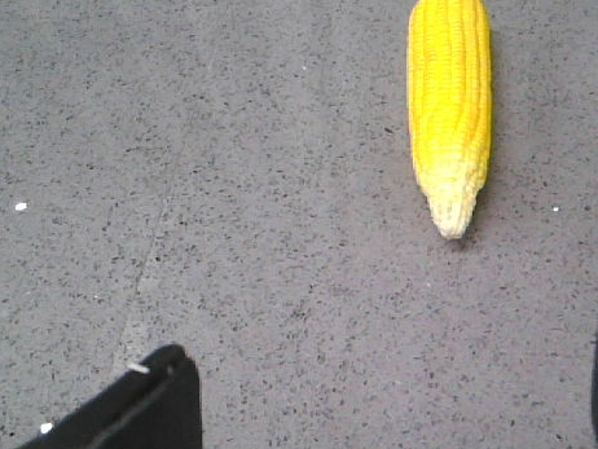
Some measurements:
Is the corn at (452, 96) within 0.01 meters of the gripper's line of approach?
no
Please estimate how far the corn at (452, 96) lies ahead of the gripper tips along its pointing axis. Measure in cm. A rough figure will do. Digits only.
25
